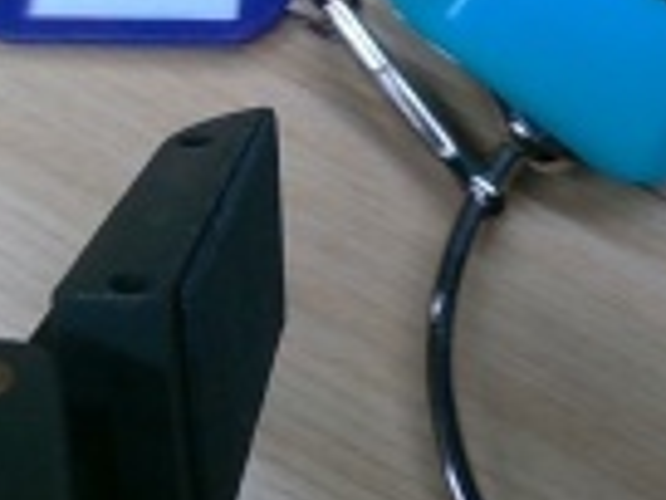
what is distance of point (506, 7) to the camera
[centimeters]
It's roughly 12.4 cm from the lens.
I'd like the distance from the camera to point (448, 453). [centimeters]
It's about 13.3 cm away.
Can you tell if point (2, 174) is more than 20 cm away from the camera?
no
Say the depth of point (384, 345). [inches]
It's about 5.5 in away.
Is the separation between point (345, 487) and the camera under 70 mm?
no
